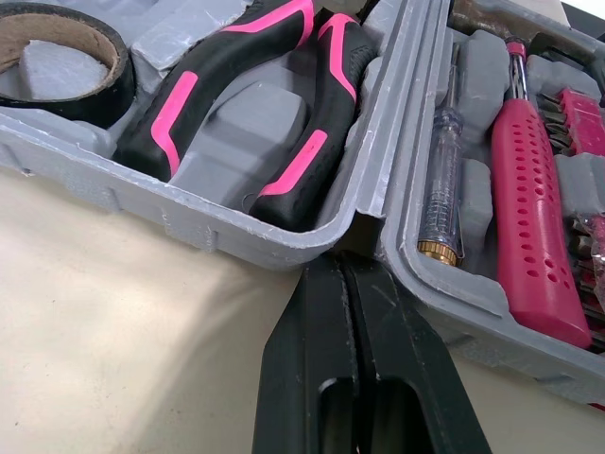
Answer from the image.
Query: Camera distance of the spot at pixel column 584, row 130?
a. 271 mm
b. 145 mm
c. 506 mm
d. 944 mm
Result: b. 145 mm
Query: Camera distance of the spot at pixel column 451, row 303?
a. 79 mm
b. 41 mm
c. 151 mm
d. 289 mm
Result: a. 79 mm
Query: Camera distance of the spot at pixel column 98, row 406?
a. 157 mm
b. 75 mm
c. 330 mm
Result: b. 75 mm
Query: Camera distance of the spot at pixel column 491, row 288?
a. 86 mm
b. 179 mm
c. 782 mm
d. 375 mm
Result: a. 86 mm
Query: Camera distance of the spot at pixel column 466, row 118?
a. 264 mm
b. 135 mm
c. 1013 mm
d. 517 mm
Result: b. 135 mm
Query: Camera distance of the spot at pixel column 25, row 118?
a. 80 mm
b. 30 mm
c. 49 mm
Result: a. 80 mm
